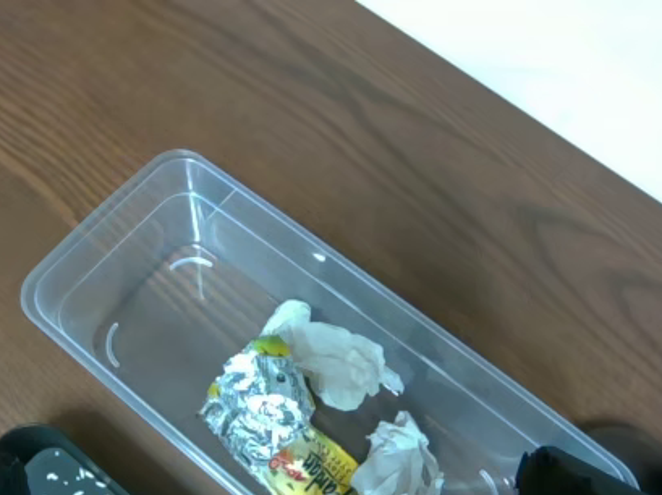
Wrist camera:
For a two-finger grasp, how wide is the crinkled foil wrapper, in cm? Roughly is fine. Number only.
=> 7
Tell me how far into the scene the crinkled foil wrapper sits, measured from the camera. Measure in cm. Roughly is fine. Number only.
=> 32
